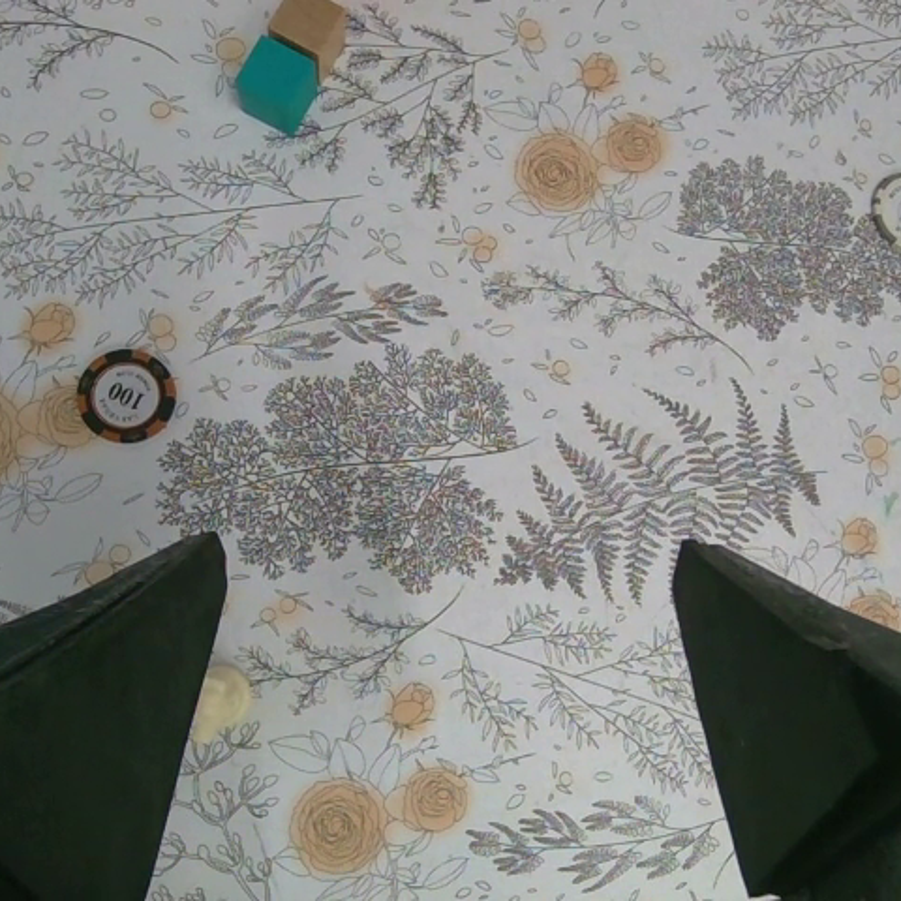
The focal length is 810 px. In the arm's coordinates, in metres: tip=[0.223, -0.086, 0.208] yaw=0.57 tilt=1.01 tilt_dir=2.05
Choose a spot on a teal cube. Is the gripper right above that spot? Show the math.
Teal cube: at (276, 85)
Where the gripper would land: (388, 565)
Gap right in the image ≈ -0.051 m
Gap up in the image ≈ 0.198 m
Image right, in the arm's axes = (cos(yaw), sin(yaw)) = (cos(0.57), sin(0.57)) = (0.842, 0.540)
Image up, in the arm's axes = (-sin(yaw), cos(yaw)) = (-0.540, 0.842)
Move = gap right × image right + gap up × image up = -0.051 × (0.842, 0.540) + 0.198 × (-0.540, 0.842) = (-0.150, 0.139) m
Target = tip + move = (0.223, -0.086) + (-0.150, 0.139) = (0.073, 0.053) m
Distance to move = √((-0.150)² + 0.139²) = 0.205 m
Lined up (within 0.02 m)? 0.205 ≥ 0.02, so no
